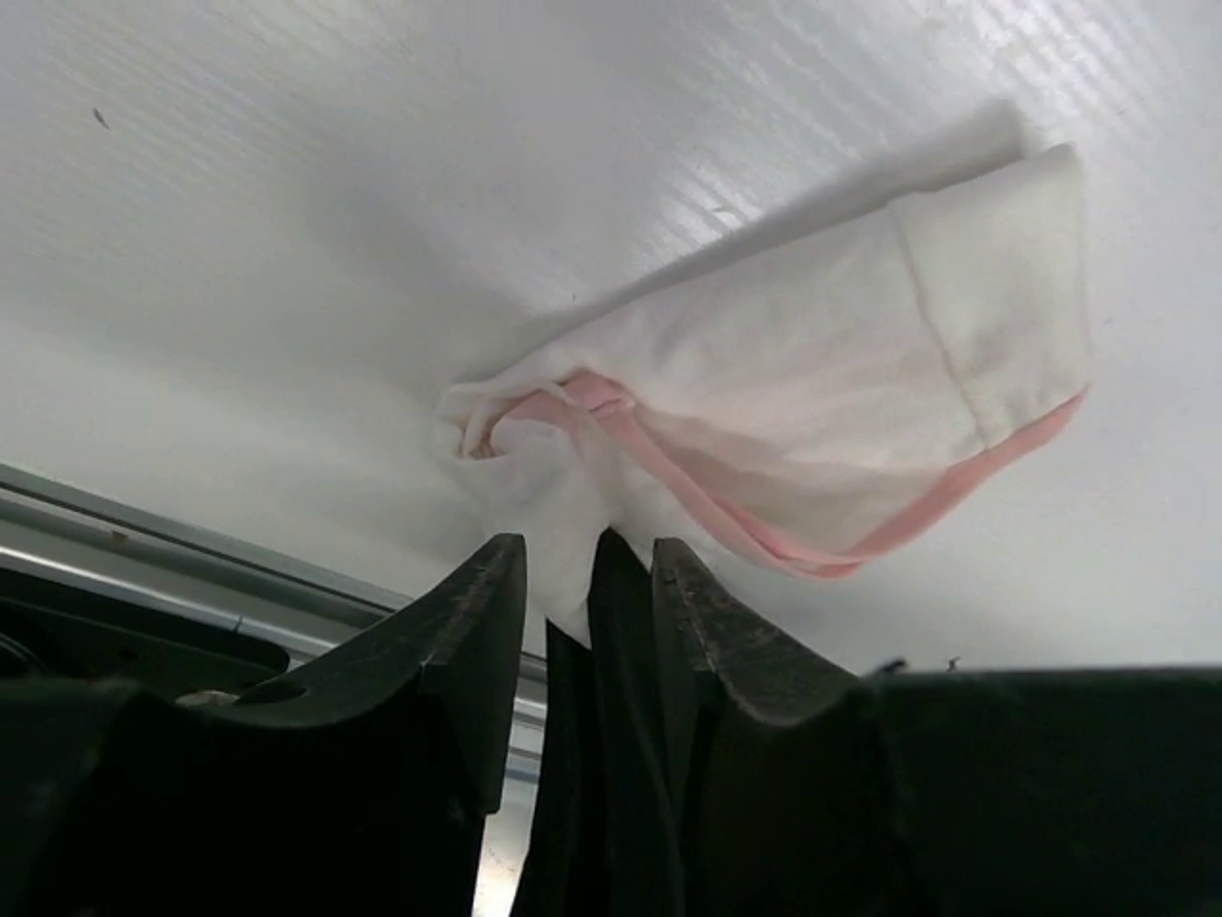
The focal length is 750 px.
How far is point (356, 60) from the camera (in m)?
0.131
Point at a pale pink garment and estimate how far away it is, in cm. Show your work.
Pixel: (791, 409)
Edge pixels: (496, 531), (1081, 307)
Size in the image = sqrt((1081 - 496)^2 + (531 - 307)^2) = 626 px
Physical size ≈ 15.4 cm
Depth = focal length * physical size / size in the image = 750 * 15.4 / 626 = 18.5 cm
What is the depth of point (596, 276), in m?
0.165
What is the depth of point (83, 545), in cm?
22.5
